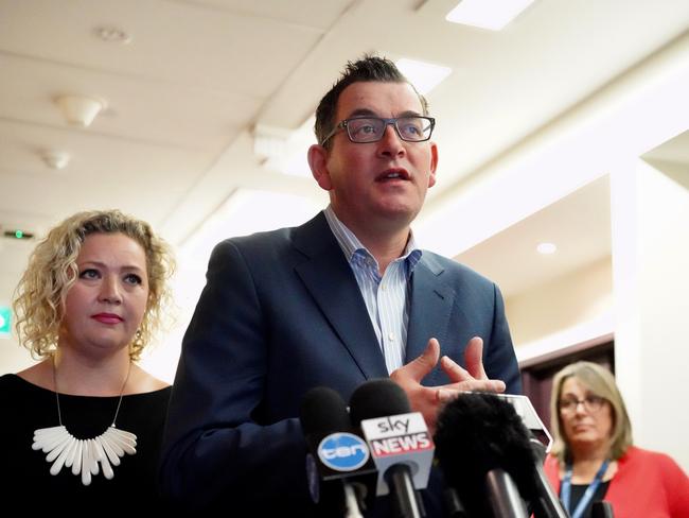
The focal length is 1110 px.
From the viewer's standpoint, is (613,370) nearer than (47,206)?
Yes

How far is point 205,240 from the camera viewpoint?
9602 millimetres

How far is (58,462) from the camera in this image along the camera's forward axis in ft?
9.27

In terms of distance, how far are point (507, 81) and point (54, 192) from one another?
400 centimetres

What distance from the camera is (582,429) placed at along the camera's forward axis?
4.76m

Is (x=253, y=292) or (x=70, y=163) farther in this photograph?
(x=70, y=163)

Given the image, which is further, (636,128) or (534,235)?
(534,235)

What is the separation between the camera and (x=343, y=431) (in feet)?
4.02

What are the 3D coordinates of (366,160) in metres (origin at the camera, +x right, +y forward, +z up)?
(0.04, 2.14, 0.19)

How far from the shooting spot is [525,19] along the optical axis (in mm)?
5520

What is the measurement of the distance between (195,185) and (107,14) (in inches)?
110

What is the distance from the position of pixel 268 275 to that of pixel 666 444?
14.0ft

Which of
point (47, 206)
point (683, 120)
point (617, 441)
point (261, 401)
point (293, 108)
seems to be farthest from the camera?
point (47, 206)

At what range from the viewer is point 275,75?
632cm

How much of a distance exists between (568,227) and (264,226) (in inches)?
114

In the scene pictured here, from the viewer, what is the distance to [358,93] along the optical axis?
7.32 ft

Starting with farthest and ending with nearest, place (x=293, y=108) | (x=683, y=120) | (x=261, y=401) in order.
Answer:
(x=293, y=108)
(x=683, y=120)
(x=261, y=401)

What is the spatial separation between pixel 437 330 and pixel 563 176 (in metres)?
4.91

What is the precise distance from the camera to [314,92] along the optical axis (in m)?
6.54

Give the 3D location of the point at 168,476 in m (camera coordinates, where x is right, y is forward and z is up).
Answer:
(-0.29, 1.83, -0.36)

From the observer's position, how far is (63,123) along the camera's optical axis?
7199 millimetres

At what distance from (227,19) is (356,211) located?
3720mm

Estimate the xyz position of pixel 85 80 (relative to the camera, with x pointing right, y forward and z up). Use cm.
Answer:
(-152, 650, 105)
